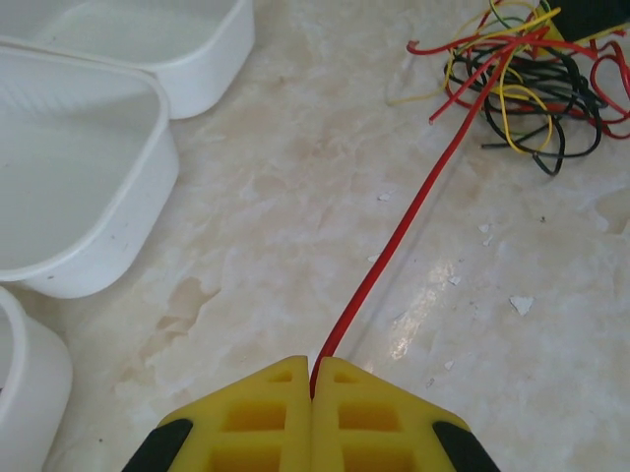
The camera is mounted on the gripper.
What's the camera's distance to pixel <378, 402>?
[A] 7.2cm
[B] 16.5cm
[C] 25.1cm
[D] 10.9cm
[A] 7.2cm
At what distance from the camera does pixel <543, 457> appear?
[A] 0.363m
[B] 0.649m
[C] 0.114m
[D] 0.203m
[D] 0.203m
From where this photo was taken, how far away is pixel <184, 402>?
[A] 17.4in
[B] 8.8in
[B] 8.8in
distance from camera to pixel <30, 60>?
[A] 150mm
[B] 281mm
[B] 281mm
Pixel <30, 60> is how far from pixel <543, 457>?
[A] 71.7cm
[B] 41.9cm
[B] 41.9cm
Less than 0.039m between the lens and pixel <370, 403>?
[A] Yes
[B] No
[B] No
